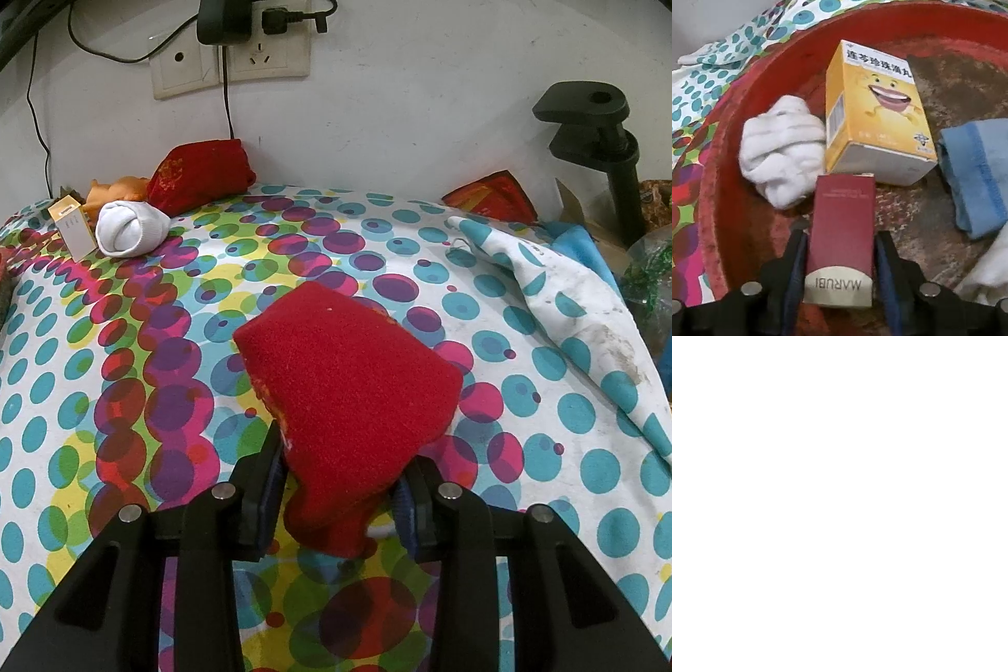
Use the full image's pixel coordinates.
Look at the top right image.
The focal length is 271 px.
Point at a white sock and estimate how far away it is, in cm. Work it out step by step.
Position in the image: (781, 155)
Opposite edges: (750, 181), (821, 120)
Apparent size = sqrt((821 - 750)^2 + (181 - 120)^2) = 94 px
Physical size: about 5.2 cm
Distance = focal length * physical size / apparent size = 271 * 5.2 / 94 = 15.0 cm
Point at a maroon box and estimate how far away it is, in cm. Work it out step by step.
Position in the image: (841, 236)
Opposite edges: (808, 239), (873, 241)
Apparent size = sqrt((873 - 808)^2 + (241 - 239)^2) = 65 px
Physical size: about 2.6 cm
Distance = focal length * physical size / apparent size = 271 * 2.6 / 65 = 10.8 cm
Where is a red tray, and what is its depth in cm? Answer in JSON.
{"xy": [739, 257], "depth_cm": 11.7}
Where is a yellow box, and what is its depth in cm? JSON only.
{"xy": [873, 112], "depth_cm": 13.0}
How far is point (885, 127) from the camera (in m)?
0.13
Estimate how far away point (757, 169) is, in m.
0.14
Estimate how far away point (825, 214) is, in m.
0.11
